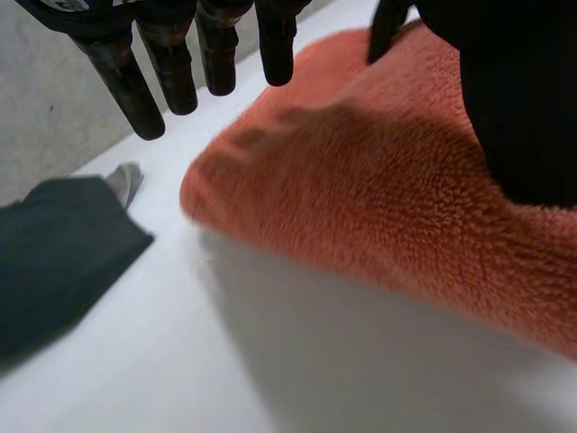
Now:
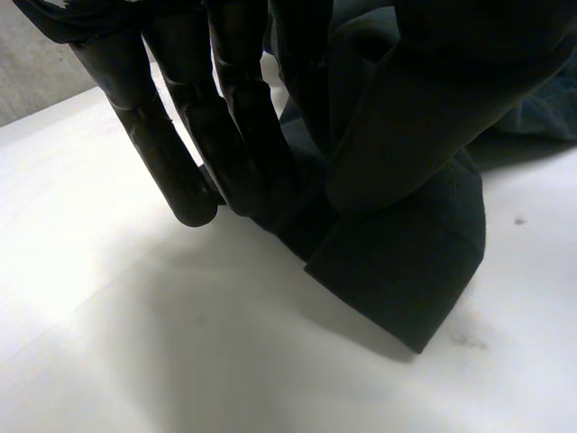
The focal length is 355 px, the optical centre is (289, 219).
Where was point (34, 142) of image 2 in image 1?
[215, 111]
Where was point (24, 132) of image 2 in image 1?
[204, 102]
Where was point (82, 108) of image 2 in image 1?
[245, 77]
